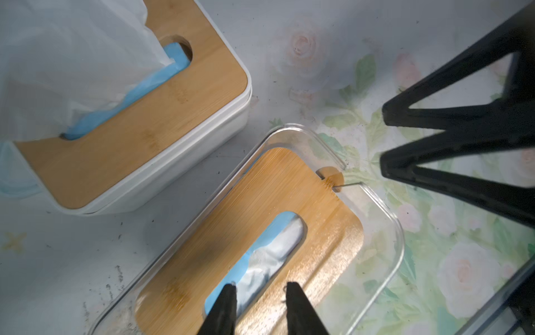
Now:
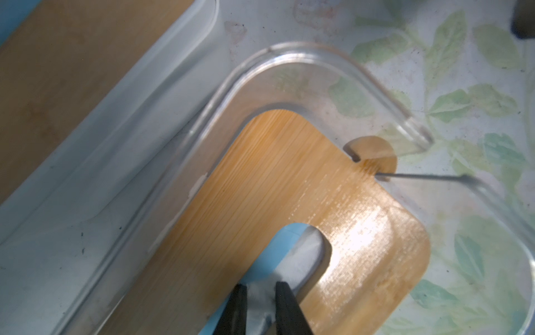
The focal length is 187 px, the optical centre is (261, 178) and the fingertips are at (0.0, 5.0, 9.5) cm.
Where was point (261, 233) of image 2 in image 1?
[267, 215]
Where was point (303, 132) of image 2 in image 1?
[294, 160]
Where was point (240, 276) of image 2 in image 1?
[251, 243]
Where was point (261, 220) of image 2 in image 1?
[268, 207]
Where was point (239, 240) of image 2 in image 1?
[254, 218]
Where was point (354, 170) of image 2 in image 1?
[321, 184]
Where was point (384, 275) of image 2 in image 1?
[337, 249]
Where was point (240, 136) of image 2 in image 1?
[260, 158]
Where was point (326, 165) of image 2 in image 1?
[305, 179]
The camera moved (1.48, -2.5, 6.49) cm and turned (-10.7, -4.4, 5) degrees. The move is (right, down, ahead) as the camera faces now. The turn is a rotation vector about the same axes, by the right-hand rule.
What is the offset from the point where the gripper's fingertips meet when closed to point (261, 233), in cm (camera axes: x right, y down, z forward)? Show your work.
Same point in image 1: (267, 215)
Lens distortion: small
With the camera's turn undone = (267, 215) rotated by (10.7, 4.4, -5) degrees = (283, 178)
Shift in y = 178 − 233 = -55 px
Pixels from centre = 178 − 178 = 0 px
Depth = (focal length × move down − pixels from centre × move ahead) ÷ shift = (187 × (-2.5) − 0 × 6.49) ÷ (-55) = (-467.5 − 0) ÷ (-55) = -467.5 ÷ (-55) = 8.5 cm
Right of the camera ≈ 0.0 cm
Down from the camera ≈ 2.3 cm
Offset = (right, down, depth) − fingertips = (0.0, 2.3, 8.5) − (0.0, 5.0, 9.5) = (0.0, -2.7, -1.0) cm
Between the fingers? no
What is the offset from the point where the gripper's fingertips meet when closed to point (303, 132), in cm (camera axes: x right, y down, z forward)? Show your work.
Same point in image 1: (294, 160)
Lens distortion: small, but non-square pixels can throw off triangulation
Estimated depth ≈ 9.2 cm
Right of the camera ≈ 2.0 cm
Down from the camera ≈ -2.1 cm
Offset = (right, down, depth) − fingertips = (2.0, -2.1, 9.2) − (0.0, 5.0, 9.5) = (2.0, -7.1, -0.3) cm
Between the fingers? no
